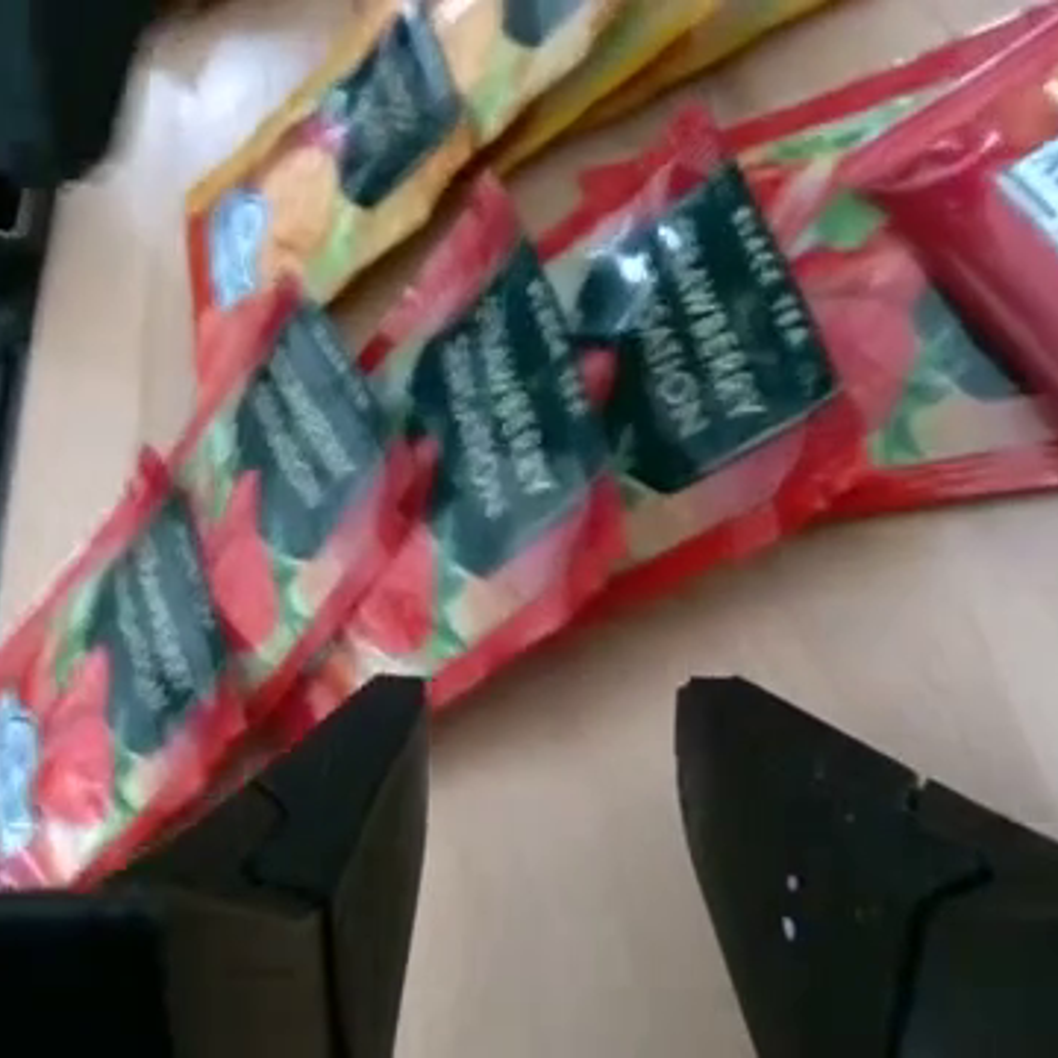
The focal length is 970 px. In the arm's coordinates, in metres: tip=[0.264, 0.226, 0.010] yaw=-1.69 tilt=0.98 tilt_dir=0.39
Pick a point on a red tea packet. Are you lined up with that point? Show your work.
Red tea packet: pixel (733, 421)
Spot straight below the gripper: (626, 727)
Offset right in the image ≈ 0.021 m
Offset up in the image ≈ 0.035 m
Image right, in the arm's axes = (cos(yaw), sin(yaw)) = (cos(-1.69), sin(-1.69)) = (-0.119, -0.993)
Image up, in the arm's axes = (-sin(yaw), cos(yaw)) = (0.993, -0.119)
Move = offset right × image right + offset up × image up = 0.021 × (-0.119, -0.993) + 0.035 × (0.993, -0.119) = (0.032, -0.025) m
Goal = tip + move = (0.264, 0.226) + (0.032, -0.025) = (0.296, 0.201) m
Distance to move = √(0.032² + (-0.025)²) = 0.041 m
Lined up (within 0.02 m)? 0.041 ≥ 0.02, so no
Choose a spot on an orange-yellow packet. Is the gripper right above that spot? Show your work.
Orange-yellow packet: pixel (321, 192)
Spot straight below the gripper: (626, 727)
Offset right in the image ≈ -0.061 m
Offset up in the image ≈ 0.124 m
Image right, in the arm's axes = (cos(yaw), sin(yaw)) = (cos(-1.69), sin(-1.69)) = (-0.119, -0.993)
Image up, in the arm's axes = (-sin(yaw), cos(yaw)) = (0.993, -0.119)
Move = offset right × image right + offset up × image up = -0.061 × (-0.119, -0.993) + 0.124 × (0.993, -0.119) = (0.130, 0.046) m
Goal = tip + move = (0.264, 0.226) + (0.130, 0.046) = (0.394, 0.272) m
Distance to move = √(0.130² + 0.046²) = 0.138 m
Lined up (within 0.02 m)? 0.138 ≥ 0.02, so no
